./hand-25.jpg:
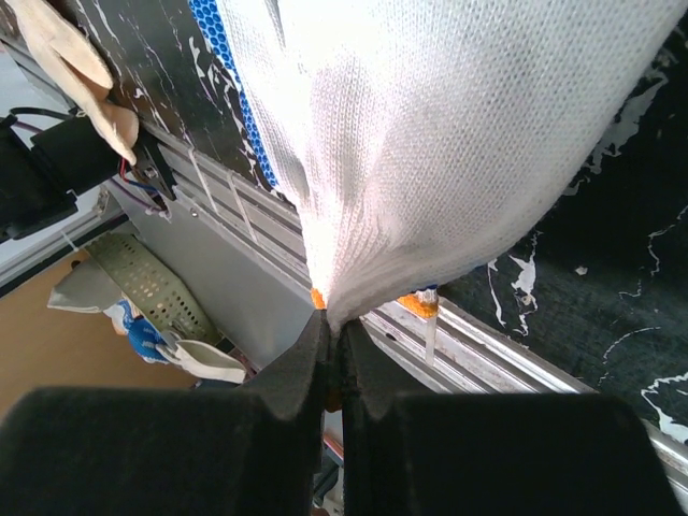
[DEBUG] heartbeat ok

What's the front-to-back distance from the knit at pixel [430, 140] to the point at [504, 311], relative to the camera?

about 5.6 cm

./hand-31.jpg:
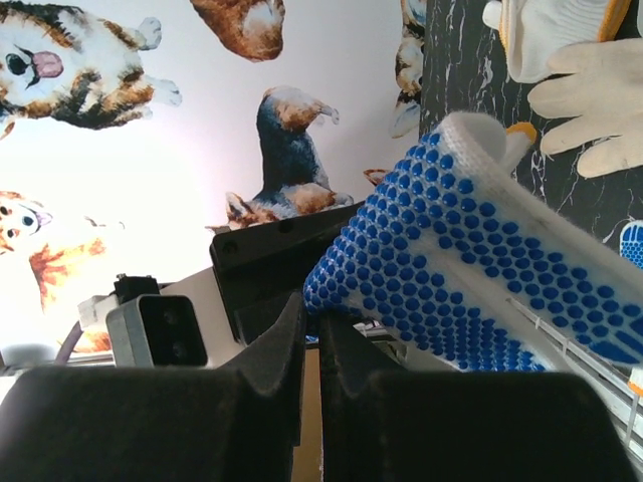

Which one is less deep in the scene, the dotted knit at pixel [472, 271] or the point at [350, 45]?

the dotted knit at pixel [472, 271]

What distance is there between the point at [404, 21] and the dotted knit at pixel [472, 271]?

about 84.9 cm

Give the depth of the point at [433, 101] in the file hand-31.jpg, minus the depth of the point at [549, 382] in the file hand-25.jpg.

56.8 cm

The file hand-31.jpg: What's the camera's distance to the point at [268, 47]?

about 76.9 cm

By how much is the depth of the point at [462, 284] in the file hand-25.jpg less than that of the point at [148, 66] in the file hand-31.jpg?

57.2 cm

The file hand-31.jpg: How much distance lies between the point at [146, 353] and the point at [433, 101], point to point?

about 70.2 cm

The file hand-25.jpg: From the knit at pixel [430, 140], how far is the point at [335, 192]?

about 3.9 cm

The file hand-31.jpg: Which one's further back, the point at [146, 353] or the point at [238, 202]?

the point at [238, 202]

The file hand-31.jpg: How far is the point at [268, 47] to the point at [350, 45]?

about 16.5 cm

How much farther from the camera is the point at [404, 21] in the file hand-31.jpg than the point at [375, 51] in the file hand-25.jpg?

69.1 cm

